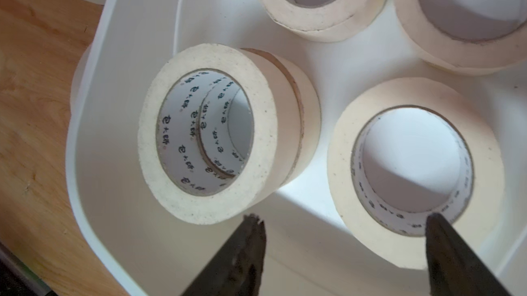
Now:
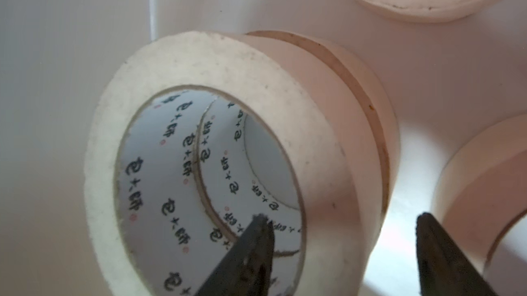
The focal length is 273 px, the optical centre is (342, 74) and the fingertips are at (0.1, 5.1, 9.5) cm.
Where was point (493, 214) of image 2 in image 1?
[353, 127]
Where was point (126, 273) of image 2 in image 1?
[160, 175]
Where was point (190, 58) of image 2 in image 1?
[201, 56]
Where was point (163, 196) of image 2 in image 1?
[179, 142]
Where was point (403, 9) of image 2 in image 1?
[307, 32]
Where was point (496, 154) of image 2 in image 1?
[355, 99]
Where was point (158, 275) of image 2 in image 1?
[177, 177]
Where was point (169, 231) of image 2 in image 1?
[182, 161]
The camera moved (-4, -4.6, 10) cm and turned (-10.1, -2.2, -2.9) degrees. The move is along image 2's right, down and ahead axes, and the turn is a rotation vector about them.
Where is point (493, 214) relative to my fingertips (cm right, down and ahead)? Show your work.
Match in image 1: (353, 127)
Lens distortion: small
With the camera's turn undone = (353, 127) rotated by (10.1, 2.2, 2.9) degrees = (362, 79)
Shift in y = 79 - 214 = -135 px
Pixels from centre = 79 - 74 = 5 px
Depth = (focal length · move down - pixels from centre · move ahead) / shift = (273 · (-4.6) - 5 · 10) / (-135) = (-1255.8 - 50) / (-135) = -1305.8 / (-135) = 9.7 cm
Right of the camera ≈ 5.4 cm
Down from the camera ≈ 4.7 cm
Offset = (right, down, depth) - fingertips = (5.4, 4.7, 9.7) - (0.1, 5.1, 9.5) = (5.3, -0.4, 0.2) cm
Between the fingers? no
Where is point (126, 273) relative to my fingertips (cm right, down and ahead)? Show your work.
Match in image 1: (160, 175)
Lens distortion: small
With the camera's turn undone = (160, 175) rotated by (10.1, 2.2, 2.9) degrees = (179, 113)
Shift in y = 113 - 273 = -160 px
Pixels from centre = 113 - 74 = 39 px
Depth = (focal length · move down - pixels from centre · move ahead) / shift = (273 · (-4.6) - 39 · 10) / (-160) = (-1255.8 - 390) / (-160) = -1645.8 / (-160) = 10.3 cm
Right of the camera ≈ -8.2 cm
Down from the camera ≈ 7.0 cm
Offset = (right, down, depth) - fingertips = (-8.2, 7.0, 10.3) - (0.1, 5.1, 9.5) = (-8.3, 1.9, 0.8) cm
Between the fingers? no
